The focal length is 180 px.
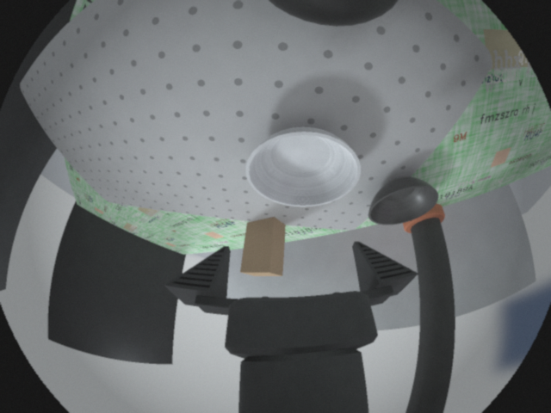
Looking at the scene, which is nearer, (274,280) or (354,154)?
(354,154)

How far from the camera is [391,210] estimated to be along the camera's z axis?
23.4cm

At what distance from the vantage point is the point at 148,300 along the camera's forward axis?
0.520 m

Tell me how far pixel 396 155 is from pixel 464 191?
0.193m

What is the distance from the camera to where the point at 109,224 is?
0.474 metres

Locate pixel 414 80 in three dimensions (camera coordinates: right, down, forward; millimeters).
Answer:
(108, -98, 87)

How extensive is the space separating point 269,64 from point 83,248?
2.481ft

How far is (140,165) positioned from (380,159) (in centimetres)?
30.6

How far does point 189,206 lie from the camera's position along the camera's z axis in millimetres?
302

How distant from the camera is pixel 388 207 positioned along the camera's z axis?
0.767ft

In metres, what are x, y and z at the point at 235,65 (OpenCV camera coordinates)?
(-0.029, -0.101, 0.101)

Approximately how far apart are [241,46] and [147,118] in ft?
0.392

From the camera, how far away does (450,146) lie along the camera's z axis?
0.422 feet

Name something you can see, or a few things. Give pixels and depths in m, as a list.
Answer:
- bowl [303,168]: 0.191 m
- box [263,248]: 0.289 m

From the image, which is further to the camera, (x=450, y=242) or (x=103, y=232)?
(x=103, y=232)

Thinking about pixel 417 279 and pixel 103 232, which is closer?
pixel 417 279

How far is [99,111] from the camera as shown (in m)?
0.115

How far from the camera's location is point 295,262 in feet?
2.297
